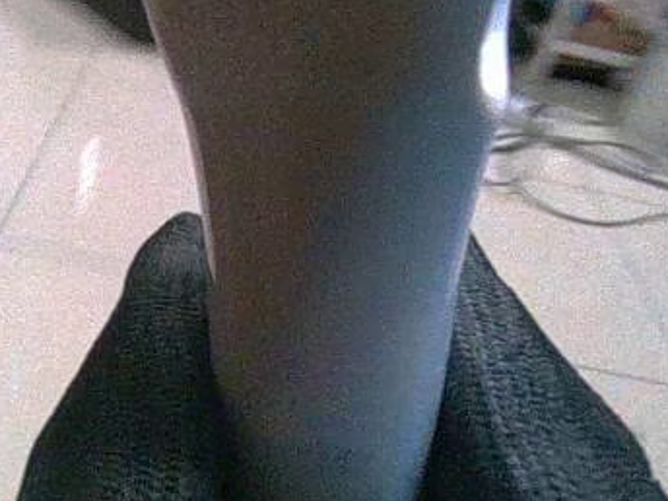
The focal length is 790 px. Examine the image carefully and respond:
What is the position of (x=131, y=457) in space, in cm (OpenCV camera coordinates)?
(-1.5, 1.5, 5.7)

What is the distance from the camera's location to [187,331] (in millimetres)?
64

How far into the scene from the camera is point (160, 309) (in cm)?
6.6

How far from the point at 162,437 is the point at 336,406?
13 millimetres

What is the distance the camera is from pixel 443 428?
0.068 m

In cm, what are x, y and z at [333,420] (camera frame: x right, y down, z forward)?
(0.0, 1.3, 6.1)

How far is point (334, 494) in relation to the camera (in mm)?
65

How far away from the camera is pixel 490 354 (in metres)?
0.069

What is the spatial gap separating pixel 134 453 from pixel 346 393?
16 millimetres

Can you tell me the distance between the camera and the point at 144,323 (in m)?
0.066

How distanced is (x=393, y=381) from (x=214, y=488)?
0.015 metres

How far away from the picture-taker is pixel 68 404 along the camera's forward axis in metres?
0.069

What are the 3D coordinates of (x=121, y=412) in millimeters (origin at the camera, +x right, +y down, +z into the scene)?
(-16, 12, 60)

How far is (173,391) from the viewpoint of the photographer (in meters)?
0.060

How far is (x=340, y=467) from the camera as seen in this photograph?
0.208 ft
